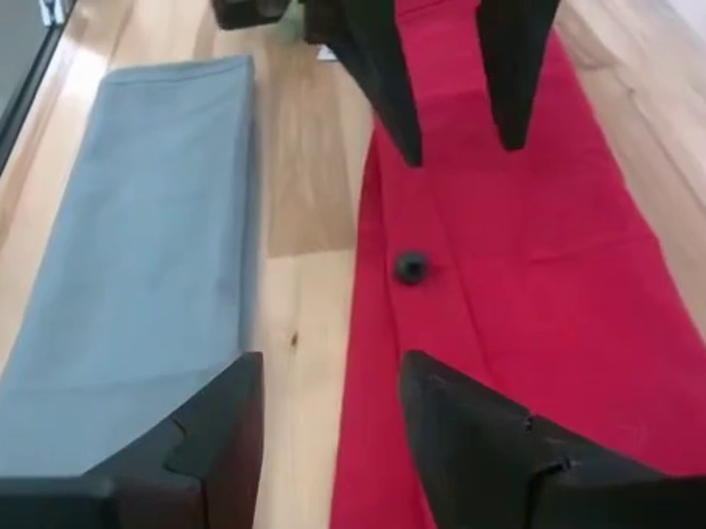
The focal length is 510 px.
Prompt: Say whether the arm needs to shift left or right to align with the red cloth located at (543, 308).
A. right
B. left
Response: A

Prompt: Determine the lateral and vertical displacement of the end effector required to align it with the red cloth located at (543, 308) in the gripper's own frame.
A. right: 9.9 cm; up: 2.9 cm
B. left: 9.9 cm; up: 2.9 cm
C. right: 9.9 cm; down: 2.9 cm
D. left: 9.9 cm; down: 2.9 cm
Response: C

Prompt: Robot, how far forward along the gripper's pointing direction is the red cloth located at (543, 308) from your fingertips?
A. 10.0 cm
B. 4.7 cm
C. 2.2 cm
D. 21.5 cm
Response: A

